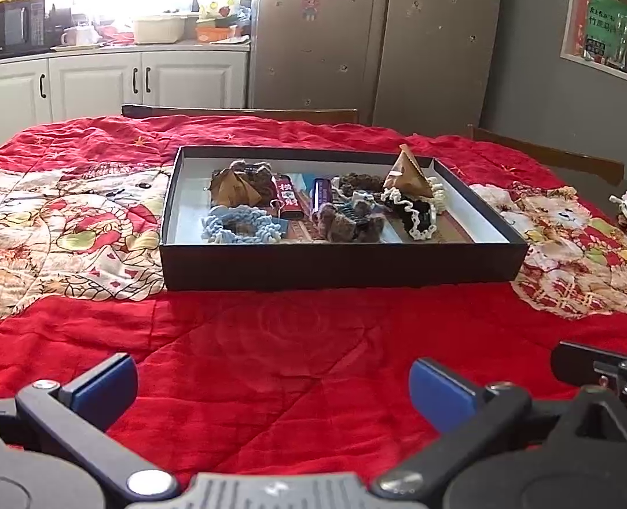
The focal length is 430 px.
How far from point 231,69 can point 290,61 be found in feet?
1.37

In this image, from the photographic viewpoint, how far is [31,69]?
4.943 ft

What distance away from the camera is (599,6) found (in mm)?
967

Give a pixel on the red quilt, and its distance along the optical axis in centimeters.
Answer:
(259, 332), 28.9 centimeters

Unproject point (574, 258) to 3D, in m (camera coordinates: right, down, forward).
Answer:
(0.308, 0.005, 0.441)

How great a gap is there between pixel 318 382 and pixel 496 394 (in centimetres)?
17.6

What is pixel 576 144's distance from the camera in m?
1.19

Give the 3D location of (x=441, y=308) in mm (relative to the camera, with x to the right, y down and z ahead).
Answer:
(104, 43, 337)

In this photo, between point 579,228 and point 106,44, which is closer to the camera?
point 579,228

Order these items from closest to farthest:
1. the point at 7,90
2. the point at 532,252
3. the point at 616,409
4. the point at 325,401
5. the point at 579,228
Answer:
the point at 616,409 → the point at 325,401 → the point at 532,252 → the point at 579,228 → the point at 7,90

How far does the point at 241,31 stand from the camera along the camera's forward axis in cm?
173.5

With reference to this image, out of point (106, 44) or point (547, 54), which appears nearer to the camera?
point (547, 54)

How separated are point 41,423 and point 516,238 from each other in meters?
0.40

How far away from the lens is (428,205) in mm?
440

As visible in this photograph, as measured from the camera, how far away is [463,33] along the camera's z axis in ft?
4.67

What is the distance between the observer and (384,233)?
41.8cm

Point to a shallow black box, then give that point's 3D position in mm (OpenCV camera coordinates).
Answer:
[340,266], at (20, 9, 331)

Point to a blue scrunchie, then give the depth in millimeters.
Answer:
(238, 225), 371 millimeters

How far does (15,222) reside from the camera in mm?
362

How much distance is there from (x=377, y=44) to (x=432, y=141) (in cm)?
87.6
